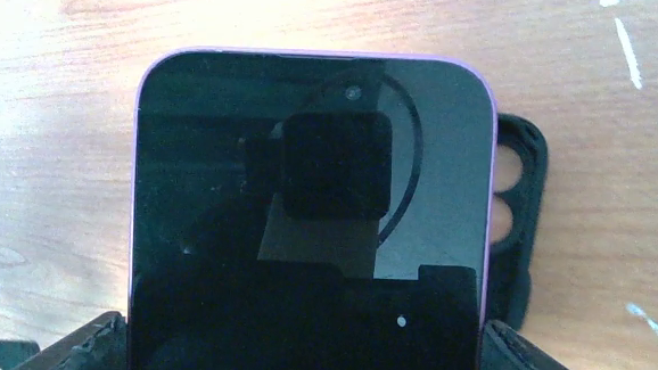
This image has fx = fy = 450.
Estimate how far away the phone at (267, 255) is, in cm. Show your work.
Physical size ≈ 7.0 cm
Edge pixels: (132, 251), (486, 263)
Apparent size = √((486 − 132)² + (263 − 251)²) = 354 px
Distance from the camera = focal length × physical size ÷ apparent size = 450 × 7.0 ÷ 354 = 8.9 cm
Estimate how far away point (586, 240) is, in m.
0.13
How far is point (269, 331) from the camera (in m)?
0.09
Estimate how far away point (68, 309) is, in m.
0.24
